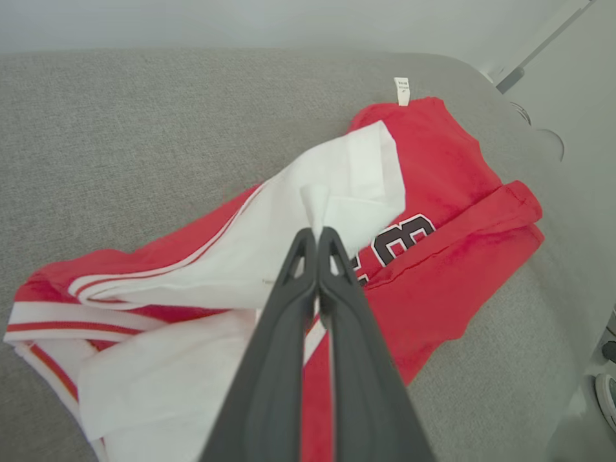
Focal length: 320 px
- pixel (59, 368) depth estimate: 13.0 centimetres
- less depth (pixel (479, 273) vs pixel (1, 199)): pixel (1, 199)
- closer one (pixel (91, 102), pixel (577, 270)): pixel (91, 102)
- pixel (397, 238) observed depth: 22.9 centimetres
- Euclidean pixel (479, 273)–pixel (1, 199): 30.0 centimetres
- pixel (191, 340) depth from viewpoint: 14.2 centimetres
